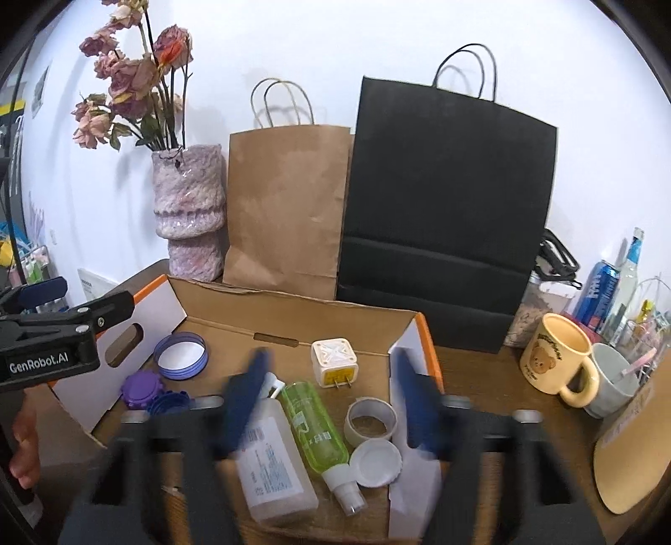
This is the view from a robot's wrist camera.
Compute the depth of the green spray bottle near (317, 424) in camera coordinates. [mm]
Roughly 184 mm
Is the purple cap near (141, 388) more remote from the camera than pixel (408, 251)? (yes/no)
No
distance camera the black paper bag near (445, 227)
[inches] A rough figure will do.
Roughly 11 in
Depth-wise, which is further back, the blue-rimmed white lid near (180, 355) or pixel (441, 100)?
The blue-rimmed white lid near (180, 355)
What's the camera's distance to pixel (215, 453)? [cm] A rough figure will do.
Roughly 6 cm
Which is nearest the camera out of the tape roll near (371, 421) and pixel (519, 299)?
The tape roll near (371, 421)
